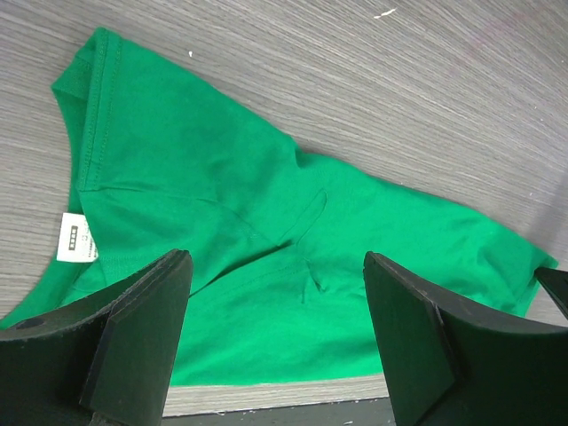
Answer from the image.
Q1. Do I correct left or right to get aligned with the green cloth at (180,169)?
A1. left

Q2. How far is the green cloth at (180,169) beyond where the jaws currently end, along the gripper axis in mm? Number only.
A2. 86

